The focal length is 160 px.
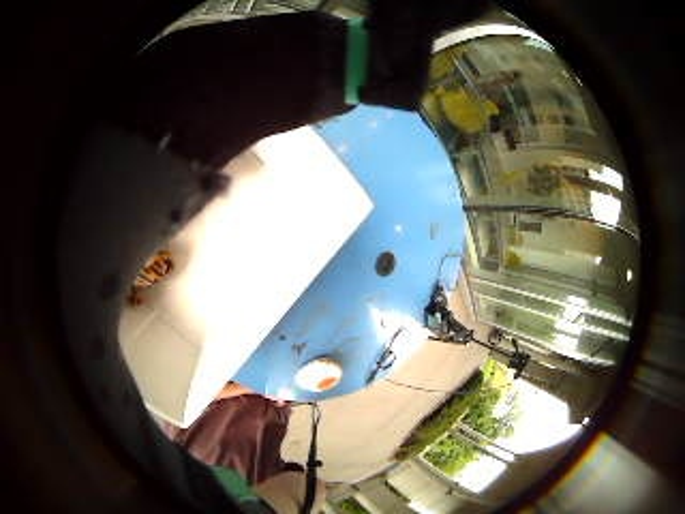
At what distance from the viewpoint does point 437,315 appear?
0.52 meters

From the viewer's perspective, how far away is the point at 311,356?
0.38m

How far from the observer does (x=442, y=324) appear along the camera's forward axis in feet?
1.69
